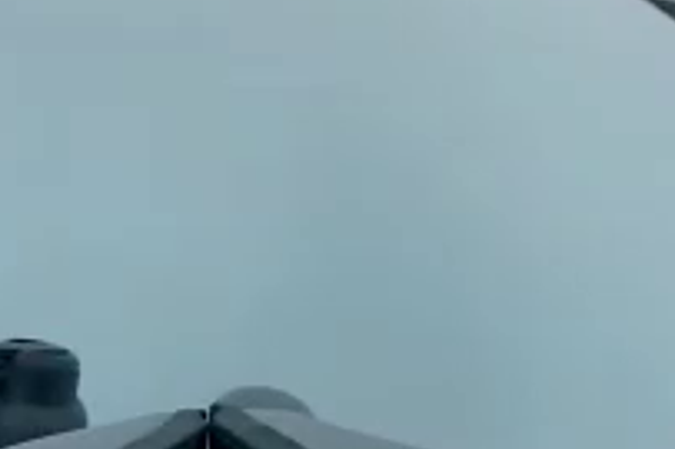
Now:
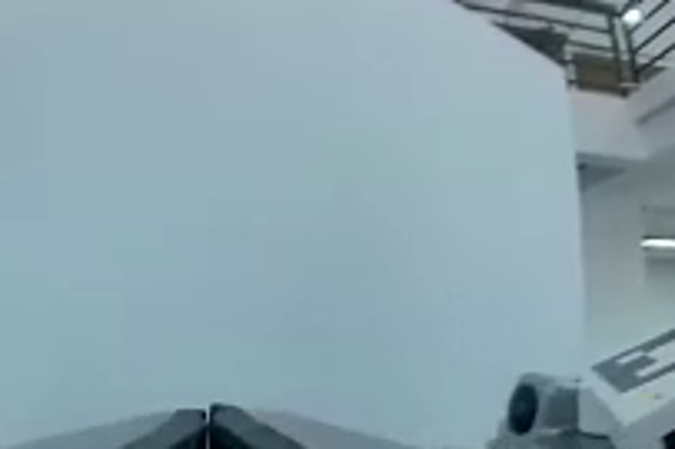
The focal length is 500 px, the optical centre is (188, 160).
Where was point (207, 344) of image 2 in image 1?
[312, 319]
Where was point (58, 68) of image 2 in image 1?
[161, 29]
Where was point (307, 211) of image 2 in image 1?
[424, 182]
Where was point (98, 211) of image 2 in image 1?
[202, 175]
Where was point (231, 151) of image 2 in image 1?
[343, 116]
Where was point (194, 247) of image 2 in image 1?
[302, 216]
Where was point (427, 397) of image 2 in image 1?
[542, 389]
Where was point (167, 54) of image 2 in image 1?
[275, 14]
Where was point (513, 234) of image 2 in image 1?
[643, 216]
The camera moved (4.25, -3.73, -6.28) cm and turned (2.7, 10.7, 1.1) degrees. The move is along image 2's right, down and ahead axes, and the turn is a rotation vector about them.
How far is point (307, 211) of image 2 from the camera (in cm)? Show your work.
Match in image 1: (424, 182)
Lens distortion: too large to triangulate
Depth ≈ 148.7 cm
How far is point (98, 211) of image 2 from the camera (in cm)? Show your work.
Match in image 1: (202, 175)
Lens distortion: small
Corrected for the turn = (202, 175) rotated by (-2.7, -10.7, -1.1) degrees = (108, 200)
Parallax in y = 200 − 211 = -11 px
Pixels from centre = 200 − 160 = 40 px
Depth = (focal length × move down − pixels from centre × move ahead) / parallax = (500 × (-3.73) − 40 × (-6.28)) / (-11) = (-1865 − (-251.2)) / (-11) = -1613.8 / (-11) = 146.7 cm
